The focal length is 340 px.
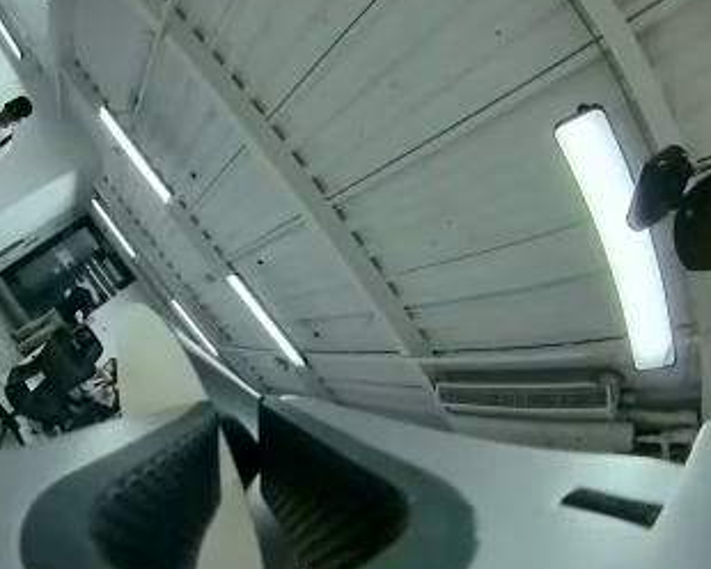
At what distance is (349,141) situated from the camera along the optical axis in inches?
82.49

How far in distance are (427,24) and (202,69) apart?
1572mm

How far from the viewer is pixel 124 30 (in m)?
2.196

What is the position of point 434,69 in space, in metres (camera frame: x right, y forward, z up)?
(0.445, 1.573, 1.024)

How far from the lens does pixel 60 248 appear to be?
387.0 cm

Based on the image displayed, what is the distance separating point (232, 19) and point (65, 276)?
176.18 inches

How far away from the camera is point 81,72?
2.924 m

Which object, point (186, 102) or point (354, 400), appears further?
point (354, 400)

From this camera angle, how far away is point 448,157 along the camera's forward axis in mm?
1878

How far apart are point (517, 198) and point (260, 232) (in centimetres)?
227.5

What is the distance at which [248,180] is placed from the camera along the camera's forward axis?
2.828m

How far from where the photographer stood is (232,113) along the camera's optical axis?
2.127 m

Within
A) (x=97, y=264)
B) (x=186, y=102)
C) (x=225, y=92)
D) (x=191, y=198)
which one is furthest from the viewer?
(x=97, y=264)

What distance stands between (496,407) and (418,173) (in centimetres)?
173.0

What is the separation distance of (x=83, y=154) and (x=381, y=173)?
422.7 cm

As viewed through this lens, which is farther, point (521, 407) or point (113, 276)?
point (113, 276)

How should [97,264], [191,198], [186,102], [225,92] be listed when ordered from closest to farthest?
[225,92], [186,102], [191,198], [97,264]

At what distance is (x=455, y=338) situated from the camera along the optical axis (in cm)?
282.9

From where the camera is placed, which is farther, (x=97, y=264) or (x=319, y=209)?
(x=97, y=264)

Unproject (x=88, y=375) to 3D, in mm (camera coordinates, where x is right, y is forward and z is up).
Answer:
(-2013, 2173, -804)

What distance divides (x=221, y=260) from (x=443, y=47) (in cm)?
340.3

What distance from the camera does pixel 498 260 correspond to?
2.163 meters

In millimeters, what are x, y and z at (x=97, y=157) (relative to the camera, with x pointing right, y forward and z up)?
(-3475, 3648, 1733)
